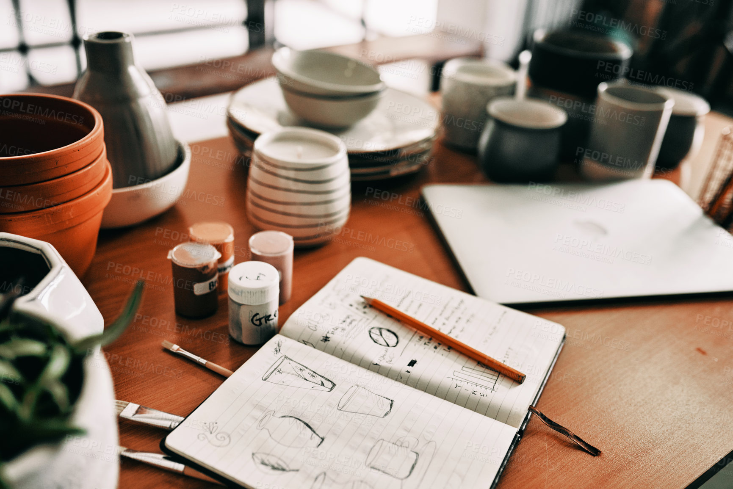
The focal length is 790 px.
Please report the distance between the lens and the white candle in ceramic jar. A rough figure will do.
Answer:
715mm.
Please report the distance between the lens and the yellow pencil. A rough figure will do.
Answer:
638mm.
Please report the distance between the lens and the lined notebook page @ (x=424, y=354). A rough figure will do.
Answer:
633mm.
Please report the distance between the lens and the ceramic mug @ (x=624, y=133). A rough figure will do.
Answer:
885mm.
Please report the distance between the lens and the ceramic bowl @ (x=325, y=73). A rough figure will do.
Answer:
917mm.
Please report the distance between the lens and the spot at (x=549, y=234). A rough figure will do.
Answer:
807mm.
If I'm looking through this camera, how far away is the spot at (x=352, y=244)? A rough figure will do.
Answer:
779mm.
